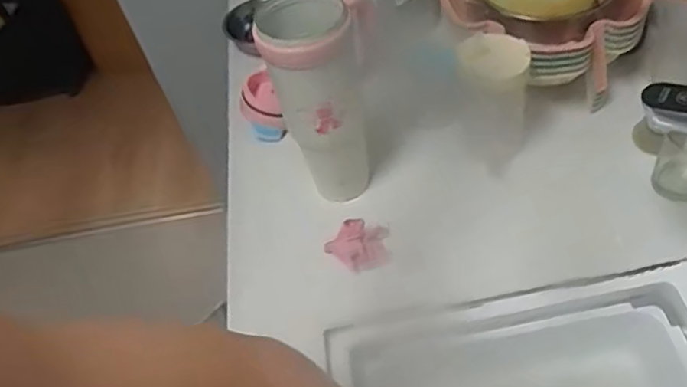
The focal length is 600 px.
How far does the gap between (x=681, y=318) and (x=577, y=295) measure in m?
0.112

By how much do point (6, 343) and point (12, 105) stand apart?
8.285 feet

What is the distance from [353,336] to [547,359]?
22.1 centimetres

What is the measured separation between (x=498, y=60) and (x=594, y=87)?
179mm

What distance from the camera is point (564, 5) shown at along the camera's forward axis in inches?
27.04

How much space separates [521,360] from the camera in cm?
65.1

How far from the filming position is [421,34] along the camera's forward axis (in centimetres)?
89.0

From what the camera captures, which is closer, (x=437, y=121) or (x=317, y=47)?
(x=317, y=47)

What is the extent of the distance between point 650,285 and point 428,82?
337mm

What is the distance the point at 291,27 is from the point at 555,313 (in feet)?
1.371

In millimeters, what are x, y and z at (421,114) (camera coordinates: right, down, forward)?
(97, -97, 735)

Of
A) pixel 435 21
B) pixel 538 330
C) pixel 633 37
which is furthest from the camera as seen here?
pixel 435 21

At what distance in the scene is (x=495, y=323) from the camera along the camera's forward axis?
63.2 centimetres

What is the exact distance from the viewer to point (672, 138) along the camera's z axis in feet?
2.215

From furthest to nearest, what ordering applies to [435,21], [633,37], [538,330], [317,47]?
[435,21] → [633,37] → [538,330] → [317,47]

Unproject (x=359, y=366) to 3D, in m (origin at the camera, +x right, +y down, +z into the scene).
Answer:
(0.018, 0.191, 0.656)

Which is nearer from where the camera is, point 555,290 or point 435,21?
point 555,290

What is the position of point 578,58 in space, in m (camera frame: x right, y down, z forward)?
(0.285, -0.164, 0.707)

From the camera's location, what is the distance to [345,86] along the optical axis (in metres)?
0.600

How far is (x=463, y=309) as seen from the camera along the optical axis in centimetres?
63.5

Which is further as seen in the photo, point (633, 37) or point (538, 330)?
point (633, 37)

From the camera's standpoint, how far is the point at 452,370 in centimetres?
66.2

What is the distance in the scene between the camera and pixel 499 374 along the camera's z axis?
0.657 meters
